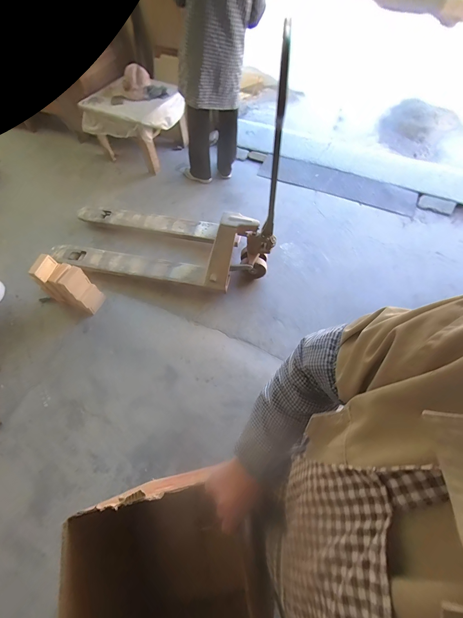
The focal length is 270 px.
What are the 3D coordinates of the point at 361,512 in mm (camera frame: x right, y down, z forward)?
(99, 154, 203)

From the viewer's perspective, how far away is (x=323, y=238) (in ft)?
5.88

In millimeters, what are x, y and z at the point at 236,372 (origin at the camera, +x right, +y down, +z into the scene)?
(24, 333, 1405)

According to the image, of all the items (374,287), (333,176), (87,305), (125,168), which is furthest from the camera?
(125,168)

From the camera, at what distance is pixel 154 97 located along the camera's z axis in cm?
179.5

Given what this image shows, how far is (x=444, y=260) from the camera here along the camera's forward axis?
1.68m

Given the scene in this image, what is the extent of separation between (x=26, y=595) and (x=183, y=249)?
67.73 inches

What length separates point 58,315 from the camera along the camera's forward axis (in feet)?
5.07

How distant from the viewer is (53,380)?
1388mm

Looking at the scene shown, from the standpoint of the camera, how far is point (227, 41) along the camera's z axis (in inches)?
52.30

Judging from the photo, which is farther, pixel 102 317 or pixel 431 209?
pixel 431 209

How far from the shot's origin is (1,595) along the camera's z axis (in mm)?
996

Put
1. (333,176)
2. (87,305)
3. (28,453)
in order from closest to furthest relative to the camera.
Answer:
1. (28,453)
2. (87,305)
3. (333,176)

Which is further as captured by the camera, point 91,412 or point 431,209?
point 431,209

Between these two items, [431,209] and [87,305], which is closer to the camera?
[87,305]

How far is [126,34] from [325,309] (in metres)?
2.28

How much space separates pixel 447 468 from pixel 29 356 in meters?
1.80

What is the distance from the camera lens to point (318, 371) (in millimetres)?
333

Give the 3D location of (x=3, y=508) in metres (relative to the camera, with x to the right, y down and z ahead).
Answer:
(-0.950, 0.828, 1.110)

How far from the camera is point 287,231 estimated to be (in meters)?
1.79

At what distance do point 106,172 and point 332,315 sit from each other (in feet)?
6.47

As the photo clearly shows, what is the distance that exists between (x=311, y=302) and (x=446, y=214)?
3.551 feet

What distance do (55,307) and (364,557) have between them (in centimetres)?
179.0
